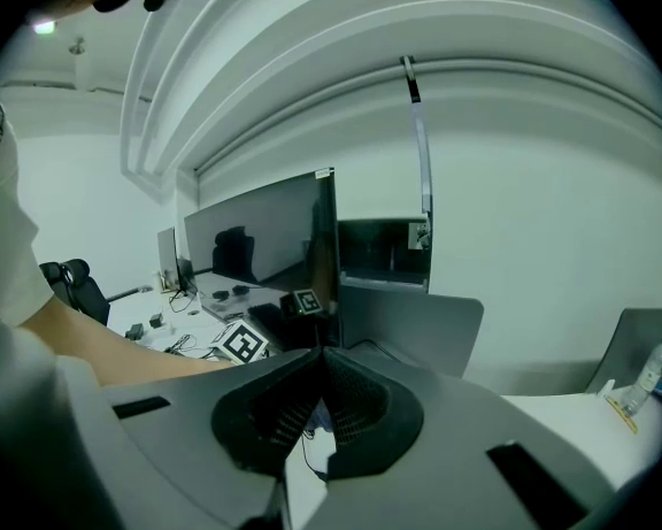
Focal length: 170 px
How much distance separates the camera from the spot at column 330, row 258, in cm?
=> I'd say 25.0 centimeters.
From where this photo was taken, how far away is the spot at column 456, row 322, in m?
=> 0.292 meters or so.
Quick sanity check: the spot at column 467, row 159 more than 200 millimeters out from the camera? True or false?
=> True.
